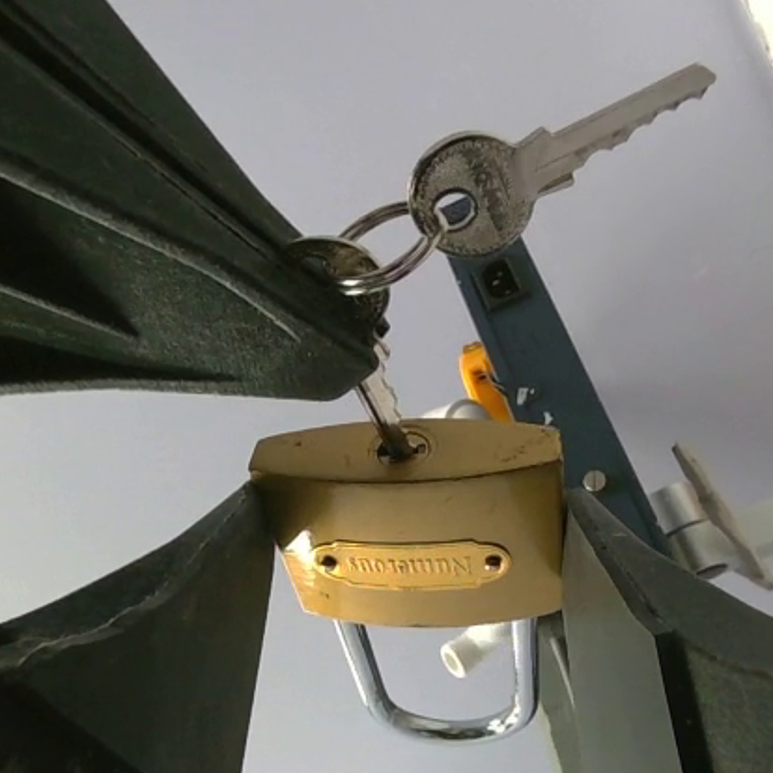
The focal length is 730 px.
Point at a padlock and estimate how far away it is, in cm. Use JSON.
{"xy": [445, 536], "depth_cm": 12.8}
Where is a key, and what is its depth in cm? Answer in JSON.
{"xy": [499, 176], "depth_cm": 11.3}
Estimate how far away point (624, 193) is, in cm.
67.2
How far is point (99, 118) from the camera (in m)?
0.097
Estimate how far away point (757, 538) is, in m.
0.452
